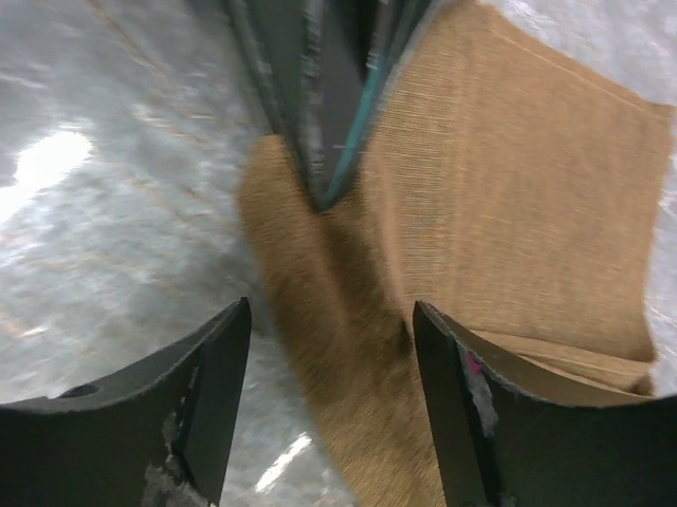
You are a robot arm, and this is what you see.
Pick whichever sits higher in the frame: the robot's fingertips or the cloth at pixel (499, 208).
The cloth at pixel (499, 208)
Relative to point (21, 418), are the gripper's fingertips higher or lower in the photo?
Higher
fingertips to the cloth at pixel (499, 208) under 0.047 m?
No
